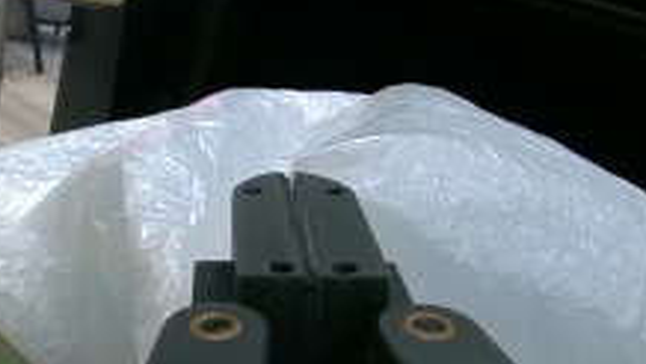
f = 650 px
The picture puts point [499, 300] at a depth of 15 centimeters.
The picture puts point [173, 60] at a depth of 184 centimeters.
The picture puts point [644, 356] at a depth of 15 centimeters.
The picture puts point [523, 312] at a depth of 15 centimeters.
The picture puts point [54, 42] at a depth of 409 centimeters.
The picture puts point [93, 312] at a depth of 16 centimeters.
